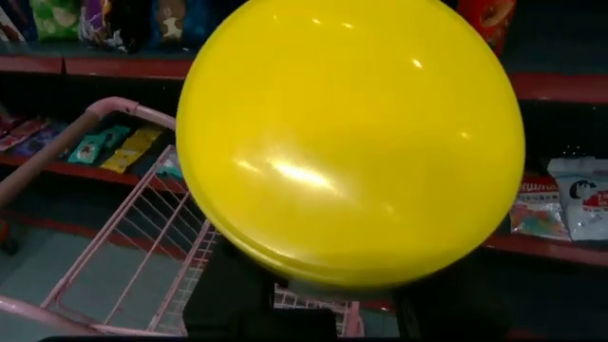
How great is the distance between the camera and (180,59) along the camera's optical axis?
68.3cm

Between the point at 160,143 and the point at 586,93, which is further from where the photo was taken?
the point at 160,143

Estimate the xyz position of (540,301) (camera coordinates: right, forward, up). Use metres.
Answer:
(0.789, 1.028, -0.406)

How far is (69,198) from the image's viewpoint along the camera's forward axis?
5.418ft

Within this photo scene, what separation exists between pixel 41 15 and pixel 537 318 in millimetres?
1738

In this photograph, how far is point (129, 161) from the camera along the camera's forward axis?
1104 mm

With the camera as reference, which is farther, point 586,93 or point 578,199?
point 578,199

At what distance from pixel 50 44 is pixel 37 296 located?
1151 mm

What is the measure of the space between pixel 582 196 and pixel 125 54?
1.170 metres

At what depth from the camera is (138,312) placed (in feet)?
4.149

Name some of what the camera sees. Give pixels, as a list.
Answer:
- yellow lid (351,142)

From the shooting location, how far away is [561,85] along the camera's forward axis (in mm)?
477

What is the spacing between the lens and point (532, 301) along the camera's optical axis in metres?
1.030

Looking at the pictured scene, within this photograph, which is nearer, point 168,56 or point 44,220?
point 168,56

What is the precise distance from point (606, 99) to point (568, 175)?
41.4 centimetres

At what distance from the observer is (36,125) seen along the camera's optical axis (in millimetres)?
1342

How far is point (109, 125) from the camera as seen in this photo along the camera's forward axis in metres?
1.237

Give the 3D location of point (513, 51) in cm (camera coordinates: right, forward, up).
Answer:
(37.2, 54.2, 22.8)
